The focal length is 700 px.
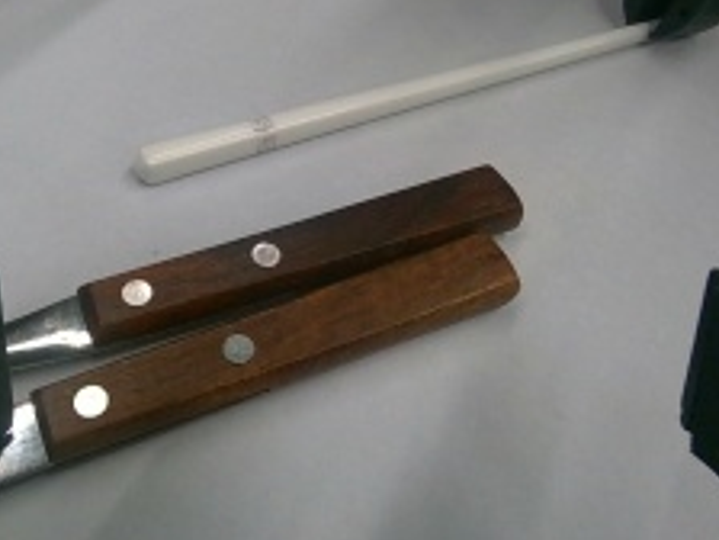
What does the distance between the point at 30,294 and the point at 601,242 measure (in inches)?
5.22

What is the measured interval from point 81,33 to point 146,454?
0.122 metres

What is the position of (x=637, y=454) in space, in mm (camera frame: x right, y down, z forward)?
(54, 36, 146)

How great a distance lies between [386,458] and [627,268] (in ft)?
0.259

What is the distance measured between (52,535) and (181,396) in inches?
1.23

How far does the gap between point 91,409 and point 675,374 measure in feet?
0.398

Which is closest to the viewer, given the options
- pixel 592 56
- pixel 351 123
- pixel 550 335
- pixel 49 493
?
pixel 49 493

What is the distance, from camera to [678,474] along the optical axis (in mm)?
146

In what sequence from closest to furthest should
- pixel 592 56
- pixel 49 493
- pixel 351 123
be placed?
pixel 49 493
pixel 351 123
pixel 592 56

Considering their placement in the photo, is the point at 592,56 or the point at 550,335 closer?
the point at 550,335

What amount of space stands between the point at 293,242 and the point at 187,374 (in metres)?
0.036

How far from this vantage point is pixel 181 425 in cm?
13.0

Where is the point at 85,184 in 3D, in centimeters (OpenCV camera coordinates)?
(-6.4, -2.0, 15.6)

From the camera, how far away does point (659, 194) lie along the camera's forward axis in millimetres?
190

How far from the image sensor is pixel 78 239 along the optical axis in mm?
148

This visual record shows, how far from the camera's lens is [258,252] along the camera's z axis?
142mm

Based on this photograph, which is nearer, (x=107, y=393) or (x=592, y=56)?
(x=107, y=393)

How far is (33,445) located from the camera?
0.116 meters

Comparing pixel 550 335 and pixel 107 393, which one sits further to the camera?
pixel 550 335

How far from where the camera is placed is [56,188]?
0.506 feet

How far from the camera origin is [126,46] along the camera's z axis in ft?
0.606

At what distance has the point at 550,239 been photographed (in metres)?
0.174

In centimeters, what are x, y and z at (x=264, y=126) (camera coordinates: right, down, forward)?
(-2.4, -3.6, 17.2)
